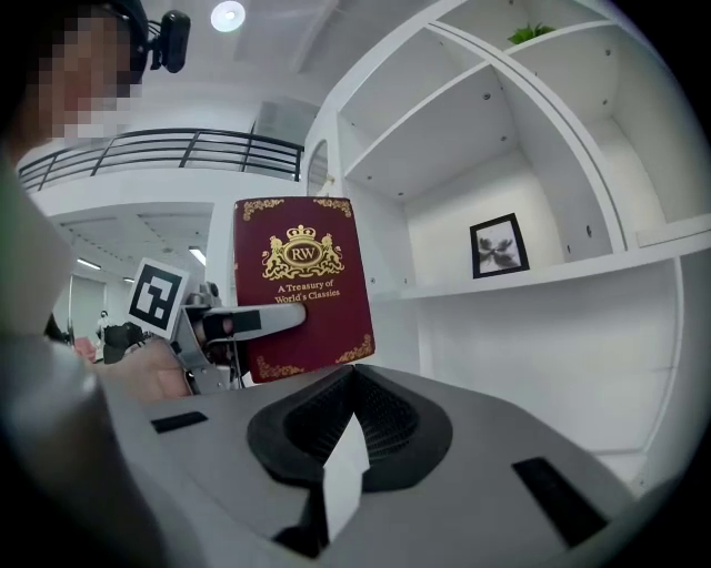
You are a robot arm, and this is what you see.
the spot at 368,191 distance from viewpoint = 438 mm.
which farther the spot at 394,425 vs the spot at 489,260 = The spot at 489,260.
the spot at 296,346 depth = 178 mm.
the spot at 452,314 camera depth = 435 mm.
